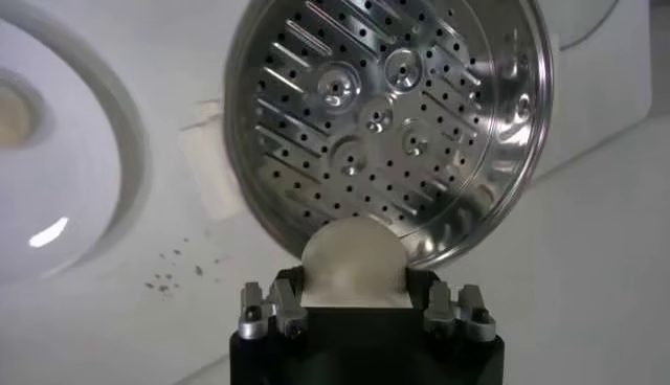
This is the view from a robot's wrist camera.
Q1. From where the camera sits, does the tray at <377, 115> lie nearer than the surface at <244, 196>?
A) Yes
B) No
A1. B) No

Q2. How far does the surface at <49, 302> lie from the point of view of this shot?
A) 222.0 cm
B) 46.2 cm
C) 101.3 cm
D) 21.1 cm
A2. B) 46.2 cm

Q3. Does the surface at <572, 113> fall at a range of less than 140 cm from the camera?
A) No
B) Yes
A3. B) Yes

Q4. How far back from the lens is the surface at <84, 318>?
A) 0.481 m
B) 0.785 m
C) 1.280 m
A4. A) 0.481 m

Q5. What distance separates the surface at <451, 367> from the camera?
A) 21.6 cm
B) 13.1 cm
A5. B) 13.1 cm

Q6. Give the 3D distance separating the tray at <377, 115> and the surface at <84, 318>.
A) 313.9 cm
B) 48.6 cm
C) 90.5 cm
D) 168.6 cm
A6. B) 48.6 cm

